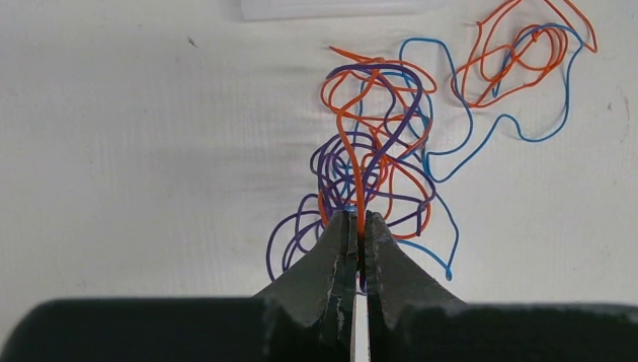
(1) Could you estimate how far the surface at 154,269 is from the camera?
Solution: Looks like 28.8 centimeters.
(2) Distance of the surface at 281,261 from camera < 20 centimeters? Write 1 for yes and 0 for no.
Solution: 0
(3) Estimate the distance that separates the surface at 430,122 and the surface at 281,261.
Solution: About 13.7 centimeters.
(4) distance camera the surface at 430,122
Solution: Looks like 29.3 centimeters.
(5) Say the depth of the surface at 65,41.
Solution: Close to 26.2 centimeters.
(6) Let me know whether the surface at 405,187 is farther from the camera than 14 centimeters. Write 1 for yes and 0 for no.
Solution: 1
